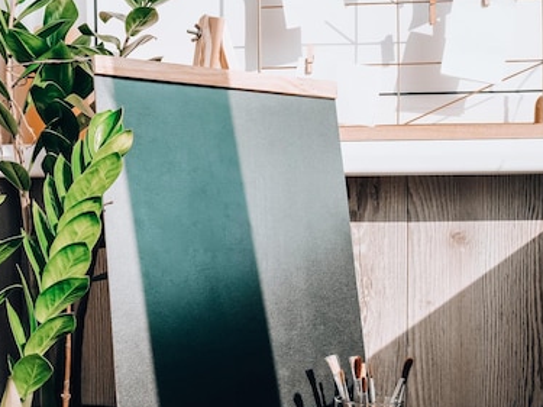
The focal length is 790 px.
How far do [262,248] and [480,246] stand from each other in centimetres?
54

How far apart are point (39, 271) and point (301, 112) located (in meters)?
0.49

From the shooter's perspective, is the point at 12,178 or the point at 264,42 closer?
the point at 12,178

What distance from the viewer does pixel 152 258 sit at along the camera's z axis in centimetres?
109

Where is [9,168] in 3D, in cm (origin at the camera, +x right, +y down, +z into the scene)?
(-40, -5, 121)

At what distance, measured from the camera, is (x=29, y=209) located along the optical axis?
1377 millimetres

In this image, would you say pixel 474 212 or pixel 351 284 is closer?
pixel 351 284

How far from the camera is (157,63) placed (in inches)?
45.2

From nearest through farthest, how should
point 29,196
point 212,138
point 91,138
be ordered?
point 91,138, point 212,138, point 29,196

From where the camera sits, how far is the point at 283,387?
1.16 meters

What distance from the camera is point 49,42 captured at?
1257mm

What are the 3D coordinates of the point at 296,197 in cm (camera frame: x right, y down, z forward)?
(4, -1, 124)

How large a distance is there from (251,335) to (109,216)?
0.27 meters

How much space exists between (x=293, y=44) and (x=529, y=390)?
819mm

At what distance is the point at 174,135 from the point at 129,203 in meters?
0.12

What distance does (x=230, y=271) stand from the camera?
45.3 inches

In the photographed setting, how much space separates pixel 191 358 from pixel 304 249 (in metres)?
0.26

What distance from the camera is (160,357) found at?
1.07m

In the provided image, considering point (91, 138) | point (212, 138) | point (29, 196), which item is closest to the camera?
point (91, 138)

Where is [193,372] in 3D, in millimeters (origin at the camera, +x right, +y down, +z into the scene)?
(-109, 235, 1094)

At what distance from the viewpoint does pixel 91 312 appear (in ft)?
5.11

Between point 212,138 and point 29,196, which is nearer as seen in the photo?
point 212,138

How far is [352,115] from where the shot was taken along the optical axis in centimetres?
148
